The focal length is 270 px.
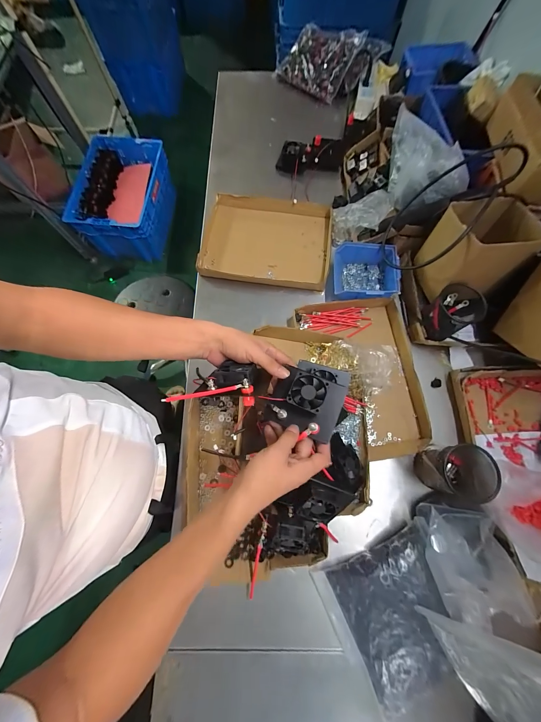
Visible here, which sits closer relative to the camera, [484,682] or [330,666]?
[484,682]

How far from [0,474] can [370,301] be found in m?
0.635

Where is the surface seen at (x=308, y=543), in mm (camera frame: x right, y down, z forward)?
(67, 321, 468)

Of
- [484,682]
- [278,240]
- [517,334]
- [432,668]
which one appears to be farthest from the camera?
[278,240]

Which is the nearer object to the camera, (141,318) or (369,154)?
(141,318)

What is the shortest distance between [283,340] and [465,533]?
447 millimetres

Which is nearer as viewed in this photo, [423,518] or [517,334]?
[423,518]

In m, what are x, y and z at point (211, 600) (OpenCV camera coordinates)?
(-0.101, 0.408, 0.452)

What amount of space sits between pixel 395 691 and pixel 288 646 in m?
0.168

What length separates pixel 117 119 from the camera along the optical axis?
1887 mm

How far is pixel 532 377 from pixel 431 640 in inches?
20.01

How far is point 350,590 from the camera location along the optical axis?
434mm

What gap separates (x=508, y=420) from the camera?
0.527 m

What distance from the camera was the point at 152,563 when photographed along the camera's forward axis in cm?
30.3

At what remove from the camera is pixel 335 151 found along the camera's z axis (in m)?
0.764

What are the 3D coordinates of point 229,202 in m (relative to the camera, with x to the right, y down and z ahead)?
(-0.109, -0.421, 0.705)

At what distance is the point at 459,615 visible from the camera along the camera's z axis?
385 millimetres

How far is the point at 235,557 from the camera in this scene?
1.543 feet

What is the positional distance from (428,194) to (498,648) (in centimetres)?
75.0

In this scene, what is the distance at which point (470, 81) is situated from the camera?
0.774m

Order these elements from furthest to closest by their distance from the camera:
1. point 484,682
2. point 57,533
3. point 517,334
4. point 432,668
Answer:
1. point 517,334
2. point 432,668
3. point 484,682
4. point 57,533

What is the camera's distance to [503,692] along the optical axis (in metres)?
0.335

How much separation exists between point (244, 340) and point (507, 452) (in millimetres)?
547
